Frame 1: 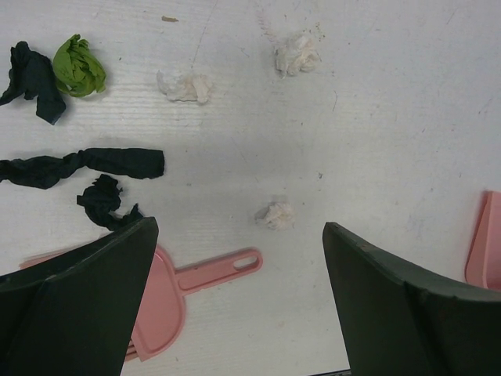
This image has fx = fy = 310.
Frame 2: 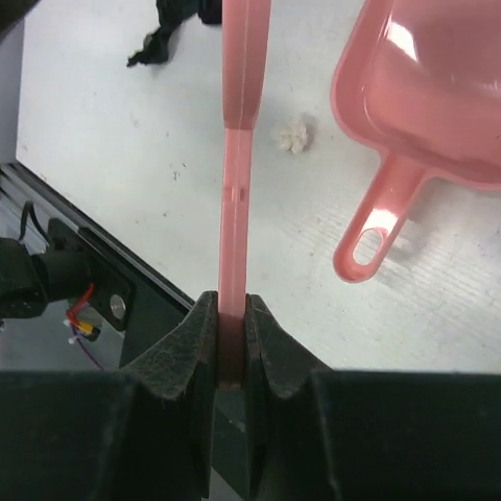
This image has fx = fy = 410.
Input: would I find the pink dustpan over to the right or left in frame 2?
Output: right
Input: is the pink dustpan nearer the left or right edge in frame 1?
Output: right
